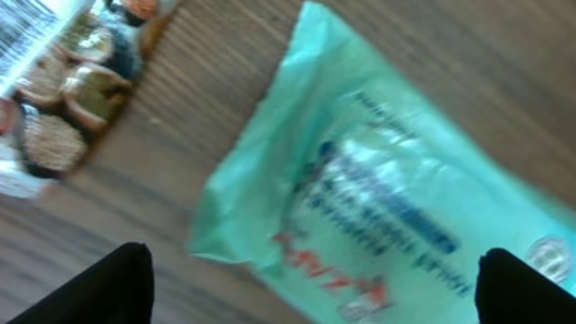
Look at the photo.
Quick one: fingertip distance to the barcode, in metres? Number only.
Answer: 0.105
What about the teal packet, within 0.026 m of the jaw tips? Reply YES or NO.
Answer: NO
